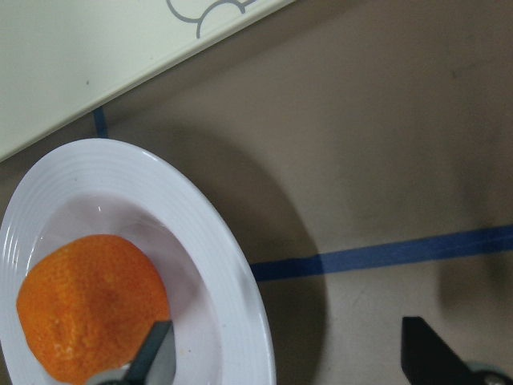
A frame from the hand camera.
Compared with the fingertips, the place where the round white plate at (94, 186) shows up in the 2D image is higher.
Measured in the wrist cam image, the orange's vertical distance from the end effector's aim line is 0.3 cm up.
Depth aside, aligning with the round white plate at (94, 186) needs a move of 10.7 cm left and 5.5 cm up.
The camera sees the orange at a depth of 17.5 cm.
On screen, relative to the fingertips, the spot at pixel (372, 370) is lower.
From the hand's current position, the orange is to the left.
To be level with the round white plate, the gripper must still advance 6.2 cm.
